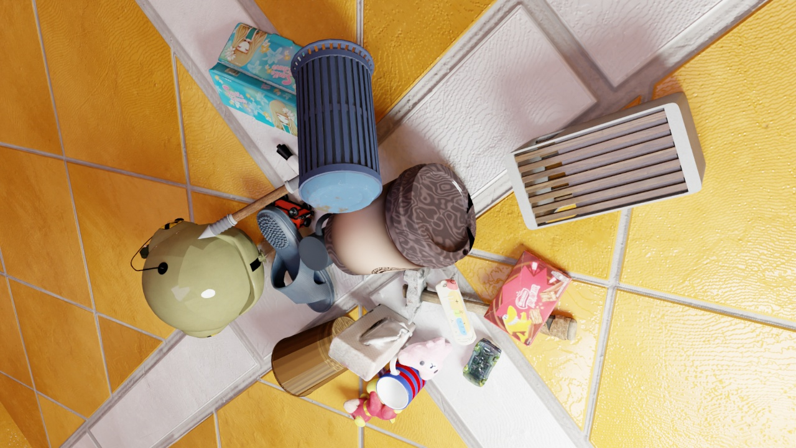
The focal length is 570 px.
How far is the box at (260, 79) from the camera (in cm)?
107.0
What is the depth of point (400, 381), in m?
1.089
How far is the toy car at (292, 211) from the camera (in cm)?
115.5
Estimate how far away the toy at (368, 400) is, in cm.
120.2
